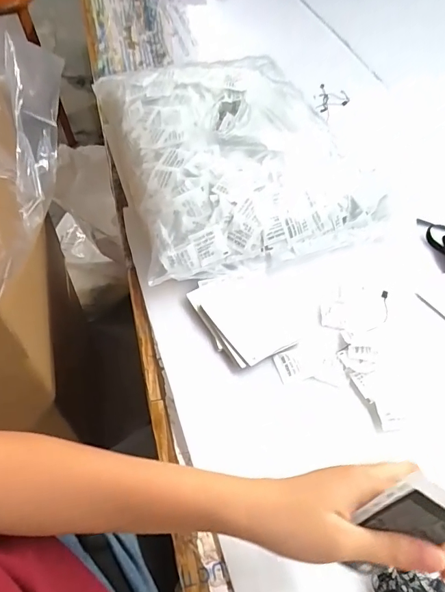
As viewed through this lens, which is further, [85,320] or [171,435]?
[85,320]

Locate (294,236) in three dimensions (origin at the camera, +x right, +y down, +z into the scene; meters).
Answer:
(0.096, -0.081, 0.574)

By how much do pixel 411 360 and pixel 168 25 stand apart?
1170 millimetres

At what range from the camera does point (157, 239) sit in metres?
0.53

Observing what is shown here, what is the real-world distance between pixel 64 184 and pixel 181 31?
563 millimetres

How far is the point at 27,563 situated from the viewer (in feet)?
1.00

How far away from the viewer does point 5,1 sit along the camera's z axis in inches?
81.54

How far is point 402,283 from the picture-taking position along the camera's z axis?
0.58 m

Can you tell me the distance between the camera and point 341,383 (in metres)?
0.49

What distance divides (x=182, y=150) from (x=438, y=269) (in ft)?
1.32

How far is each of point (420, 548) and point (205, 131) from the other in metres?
0.56

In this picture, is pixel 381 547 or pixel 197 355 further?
pixel 197 355

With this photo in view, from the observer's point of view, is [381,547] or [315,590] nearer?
[381,547]

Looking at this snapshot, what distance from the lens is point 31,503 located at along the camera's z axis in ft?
1.00

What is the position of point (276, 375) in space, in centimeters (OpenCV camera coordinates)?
(6.2, 9.2, 49.2)

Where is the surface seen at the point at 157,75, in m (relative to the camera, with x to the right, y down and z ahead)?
(-0.111, -0.378, 0.730)

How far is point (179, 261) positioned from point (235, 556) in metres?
0.32

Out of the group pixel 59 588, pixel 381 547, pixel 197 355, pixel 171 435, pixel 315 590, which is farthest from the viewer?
pixel 197 355

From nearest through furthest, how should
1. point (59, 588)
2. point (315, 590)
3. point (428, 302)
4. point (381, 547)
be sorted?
1. point (381, 547)
2. point (59, 588)
3. point (315, 590)
4. point (428, 302)

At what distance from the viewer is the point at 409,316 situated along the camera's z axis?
553 mm

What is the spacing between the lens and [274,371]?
49.3 cm

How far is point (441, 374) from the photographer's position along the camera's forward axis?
0.50 m

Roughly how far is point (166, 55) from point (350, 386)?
1025mm
